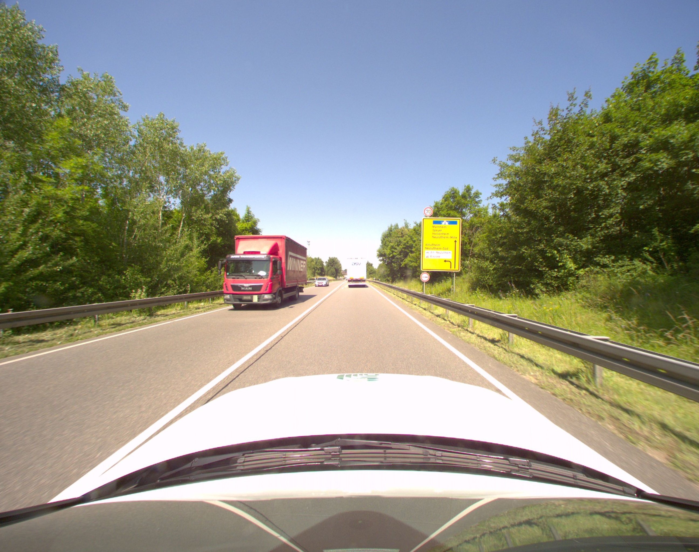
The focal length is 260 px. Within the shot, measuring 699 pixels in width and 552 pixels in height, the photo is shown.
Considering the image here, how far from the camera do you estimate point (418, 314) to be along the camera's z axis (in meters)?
10.3

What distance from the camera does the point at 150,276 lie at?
535 inches

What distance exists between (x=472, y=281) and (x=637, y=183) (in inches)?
367

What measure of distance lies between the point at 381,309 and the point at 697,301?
8.99 m

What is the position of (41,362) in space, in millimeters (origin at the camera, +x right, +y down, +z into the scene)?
(-5573, 1549, 4662)

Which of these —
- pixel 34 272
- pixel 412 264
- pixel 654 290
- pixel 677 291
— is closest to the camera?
pixel 677 291

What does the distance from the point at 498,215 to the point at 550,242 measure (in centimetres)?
426

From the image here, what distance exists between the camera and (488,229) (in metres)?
14.7

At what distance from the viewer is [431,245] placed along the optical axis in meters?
17.0

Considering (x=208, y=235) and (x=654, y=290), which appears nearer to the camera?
(x=654, y=290)

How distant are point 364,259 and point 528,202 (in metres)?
24.9

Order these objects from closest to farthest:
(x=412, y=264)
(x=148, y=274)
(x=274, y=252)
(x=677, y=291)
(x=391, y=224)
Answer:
(x=677, y=291) → (x=274, y=252) → (x=148, y=274) → (x=412, y=264) → (x=391, y=224)

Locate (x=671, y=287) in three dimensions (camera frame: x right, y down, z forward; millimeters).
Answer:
(8097, 329, 6683)

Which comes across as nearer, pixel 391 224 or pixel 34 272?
pixel 34 272

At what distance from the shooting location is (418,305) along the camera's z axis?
515 inches

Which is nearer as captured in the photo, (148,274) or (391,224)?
(148,274)

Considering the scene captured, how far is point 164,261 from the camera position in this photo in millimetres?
13714

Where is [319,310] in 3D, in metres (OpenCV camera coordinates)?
(-1.55, 1.61, 11.73)

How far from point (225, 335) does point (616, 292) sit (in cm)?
1106

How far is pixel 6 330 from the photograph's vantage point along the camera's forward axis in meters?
5.56

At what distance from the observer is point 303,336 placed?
658 cm

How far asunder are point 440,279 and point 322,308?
1560 centimetres

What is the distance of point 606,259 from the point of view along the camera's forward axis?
8464 millimetres
